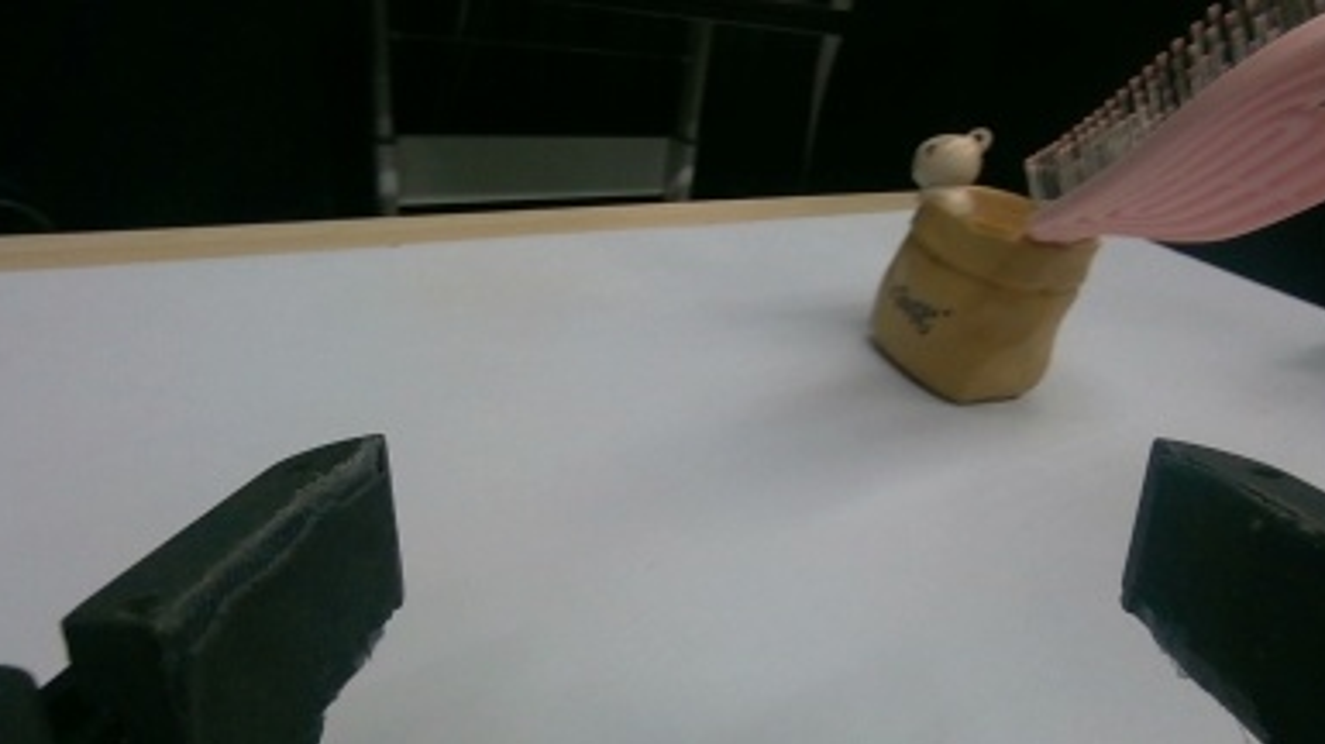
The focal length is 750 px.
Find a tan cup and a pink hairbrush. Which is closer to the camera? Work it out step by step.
Tan cup: at (982, 284), depth ≈ 30.6 cm
Pink hairbrush: at (1271, 111), depth ≈ 19.2 cm
Depths: 19.2 < 30.6
Closer to the camera: pink hairbrush
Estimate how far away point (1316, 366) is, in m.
0.452
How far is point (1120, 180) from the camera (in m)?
0.224
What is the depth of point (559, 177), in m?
1.803
